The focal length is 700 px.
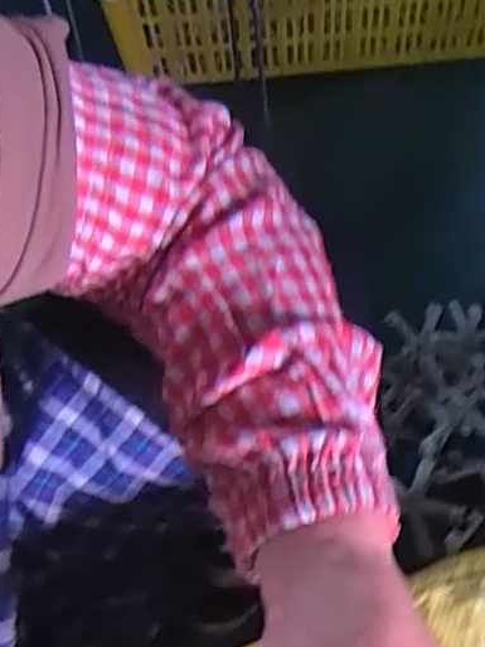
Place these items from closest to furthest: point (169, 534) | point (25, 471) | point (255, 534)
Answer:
point (255, 534) < point (25, 471) < point (169, 534)

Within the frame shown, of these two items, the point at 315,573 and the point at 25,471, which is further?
the point at 25,471

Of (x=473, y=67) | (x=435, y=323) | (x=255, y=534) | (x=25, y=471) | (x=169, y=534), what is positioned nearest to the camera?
(x=255, y=534)

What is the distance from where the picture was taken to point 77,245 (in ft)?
0.99

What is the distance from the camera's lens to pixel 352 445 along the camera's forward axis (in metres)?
0.26

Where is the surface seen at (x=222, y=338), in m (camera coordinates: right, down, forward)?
(-0.008, 0.006, 0.295)

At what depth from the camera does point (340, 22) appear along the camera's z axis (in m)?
1.17

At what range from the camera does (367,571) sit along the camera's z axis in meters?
0.23

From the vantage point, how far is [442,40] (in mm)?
1189

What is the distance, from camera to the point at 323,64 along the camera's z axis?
123.4 centimetres

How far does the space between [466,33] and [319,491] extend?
3.707 ft

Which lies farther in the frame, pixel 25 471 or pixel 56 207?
pixel 25 471

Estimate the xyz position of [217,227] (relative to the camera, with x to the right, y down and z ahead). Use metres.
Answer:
(-0.011, -0.042, 0.307)

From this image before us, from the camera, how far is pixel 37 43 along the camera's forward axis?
281mm

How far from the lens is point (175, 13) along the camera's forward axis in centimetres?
114.5

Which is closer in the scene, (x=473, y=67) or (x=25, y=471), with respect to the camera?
(x=25, y=471)

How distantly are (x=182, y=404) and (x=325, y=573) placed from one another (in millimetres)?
100

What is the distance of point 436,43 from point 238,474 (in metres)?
1.13

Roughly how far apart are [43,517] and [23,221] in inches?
9.51

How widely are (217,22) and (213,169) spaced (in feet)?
3.06

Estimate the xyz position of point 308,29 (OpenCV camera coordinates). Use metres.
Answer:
(0.113, -0.507, 1.199)

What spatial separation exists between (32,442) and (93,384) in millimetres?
50

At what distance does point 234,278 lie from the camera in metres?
0.31
